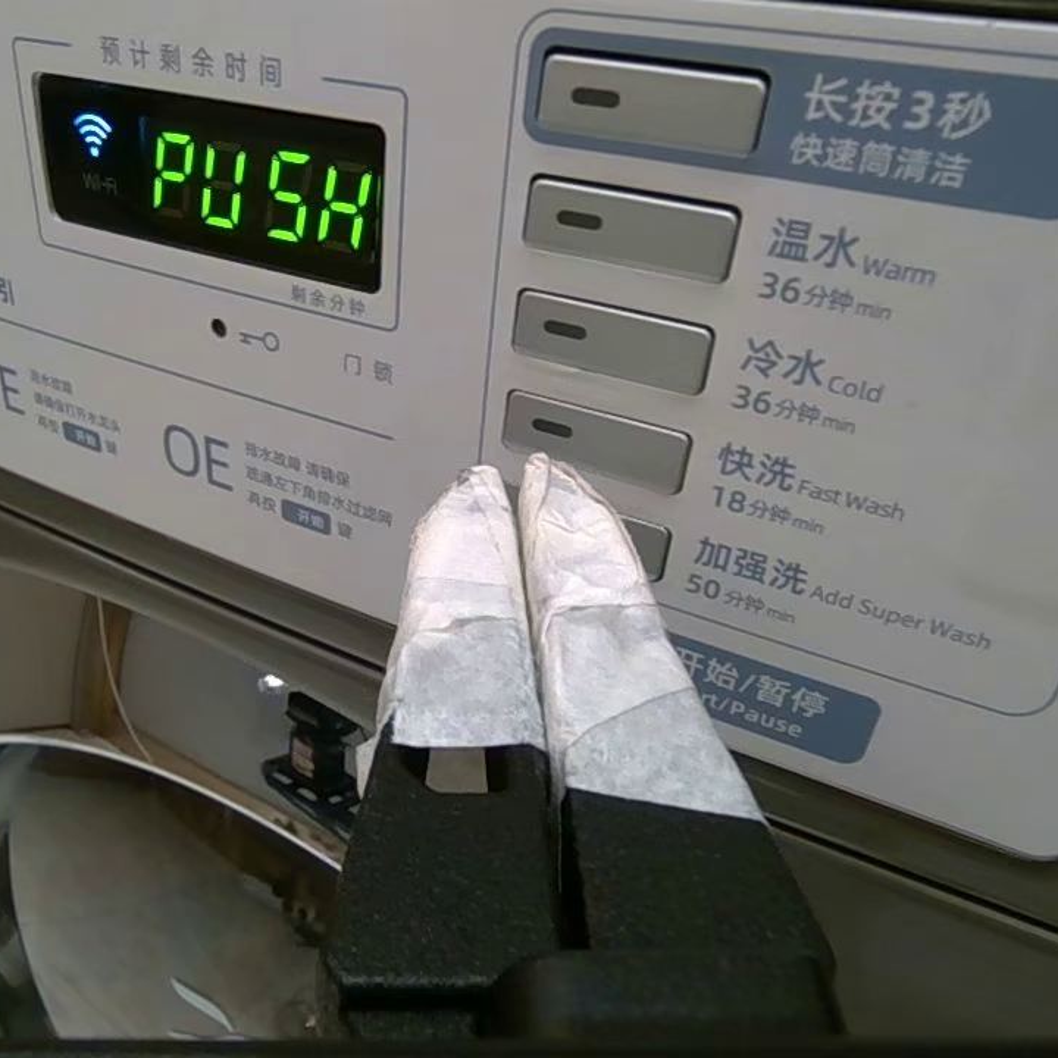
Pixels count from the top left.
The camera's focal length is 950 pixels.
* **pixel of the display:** (265,190)
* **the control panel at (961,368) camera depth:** 13 cm
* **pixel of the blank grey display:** no blank grey display in this image
